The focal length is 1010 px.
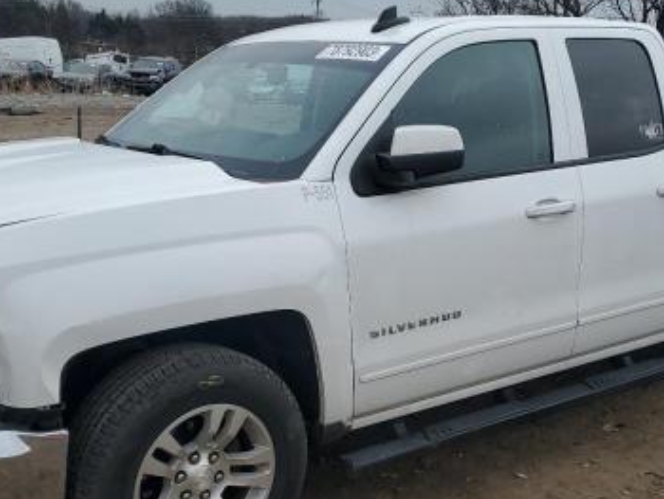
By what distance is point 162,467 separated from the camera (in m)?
3.20

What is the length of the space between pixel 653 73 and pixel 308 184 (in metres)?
2.08

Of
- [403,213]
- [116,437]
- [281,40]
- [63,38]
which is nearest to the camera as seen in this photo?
[116,437]

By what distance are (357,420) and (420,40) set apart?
147 centimetres

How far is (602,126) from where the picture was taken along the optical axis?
4.39 metres

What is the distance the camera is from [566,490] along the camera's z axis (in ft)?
14.0

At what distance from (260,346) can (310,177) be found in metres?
0.63

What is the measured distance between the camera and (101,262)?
3.02 meters

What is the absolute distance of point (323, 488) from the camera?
4.25 metres

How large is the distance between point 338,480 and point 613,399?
6.18 ft

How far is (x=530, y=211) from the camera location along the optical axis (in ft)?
13.1

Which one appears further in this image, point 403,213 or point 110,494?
point 403,213

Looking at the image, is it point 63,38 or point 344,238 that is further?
point 63,38

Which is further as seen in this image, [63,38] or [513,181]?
[63,38]

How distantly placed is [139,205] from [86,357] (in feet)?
1.70

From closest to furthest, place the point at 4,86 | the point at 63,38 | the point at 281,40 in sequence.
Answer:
1. the point at 281,40
2. the point at 4,86
3. the point at 63,38

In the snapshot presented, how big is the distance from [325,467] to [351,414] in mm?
869

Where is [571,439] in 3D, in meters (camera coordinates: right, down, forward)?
(1.17, 0.92, 4.86)

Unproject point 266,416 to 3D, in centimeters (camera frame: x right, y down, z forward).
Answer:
(-22, 56, 336)

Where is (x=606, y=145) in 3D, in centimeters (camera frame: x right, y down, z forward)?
(119, -45, 438)

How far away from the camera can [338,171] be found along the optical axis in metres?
3.54

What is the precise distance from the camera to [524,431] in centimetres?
494

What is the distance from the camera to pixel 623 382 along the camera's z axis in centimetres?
459
